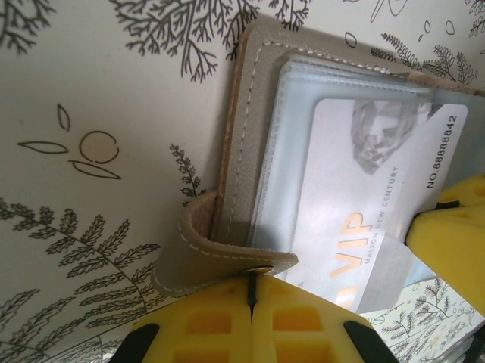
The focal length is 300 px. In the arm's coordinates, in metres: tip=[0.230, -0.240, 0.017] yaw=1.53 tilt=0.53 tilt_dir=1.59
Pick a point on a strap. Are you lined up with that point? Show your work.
Strap: at (192, 261)
Going straight down, the gripper lands at: (241, 278)
Gap right in the image ≈ -0.019 m
Gap up in the image ≈ 0.022 m
Image right, in the arm's axes = (cos(yaw), sin(yaw)) = (cos(1.53), sin(1.53)) = (0.041, 0.999)
Image up, in the arm's axes = (-sin(yaw), cos(yaw)) = (-0.999, 0.041)
Move = gap right × image right + gap up × image up = -0.019 × (0.041, 0.999) + 0.022 × (-0.999, 0.041) = (-0.023, -0.018) m
Goal = tip + move = (0.230, -0.240) + (-0.023, -0.018) = (0.207, -0.258) m
Length of the move = √((-0.023)² + (-0.018)²) = 0.029 m
Lined up (within 0.02 m)? 0.029 ≥ 0.02, so no
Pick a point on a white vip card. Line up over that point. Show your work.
White vip card: at (380, 158)
Going straight down, the gripper lands at: (241, 278)
Gap right in the image ≈ 0.044 m
Gap up in the image ≈ 0.038 m
Image right, in the arm's axes = (cos(yaw), sin(yaw)) = (cos(1.53), sin(1.53)) = (0.041, 0.999)
Image up, in the arm's axes = (-sin(yaw), cos(yaw)) = (-0.999, 0.041)
Move = gap right × image right + gap up × image up = 0.044 × (0.041, 0.999) + 0.038 × (-0.999, 0.041) = (-0.036, 0.046) m
Goal = tip + move = (0.230, -0.240) + (-0.036, 0.046) = (0.194, -0.194) m
Length of the move = √((-0.036)² + 0.046²) = 0.058 m
Lined up to begin with (within 0.02 m)? 0.058 ≥ 0.02, so no
